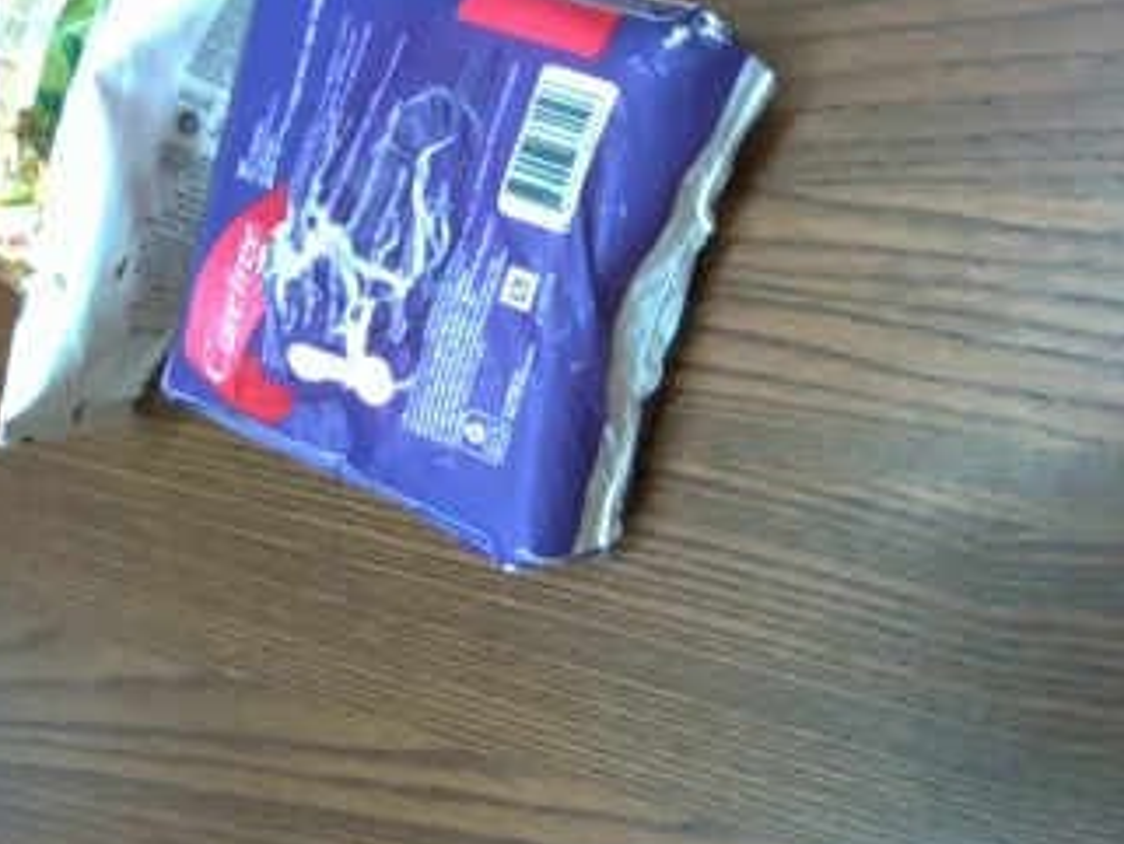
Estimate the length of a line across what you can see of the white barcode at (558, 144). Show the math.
Real size ≈ 3.2 cm
Edge pixels: (533, 220), (582, 74)
Apparent size = √((582 − 533)² + (220 − 74)²) = 154 px
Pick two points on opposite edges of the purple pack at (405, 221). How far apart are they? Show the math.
Real size ≈ 12.3 cm
Edge pixels: (222, 160), (680, 314)
Apparent size = √((680 − 222)² + (314 − 160)²) = 483 px
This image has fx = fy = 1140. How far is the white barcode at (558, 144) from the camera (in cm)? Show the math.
Distance = focal length × real size ÷ apparent size = 1140 × 3.2 ÷ 154 = 23.7 cm
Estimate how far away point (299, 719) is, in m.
0.365
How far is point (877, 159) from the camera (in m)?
0.268
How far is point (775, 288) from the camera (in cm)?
28.2
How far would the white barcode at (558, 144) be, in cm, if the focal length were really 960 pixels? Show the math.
Distance = focal length × real size ÷ apparent size = 960 × 3.2 ÷ 154 = 19.9 cm
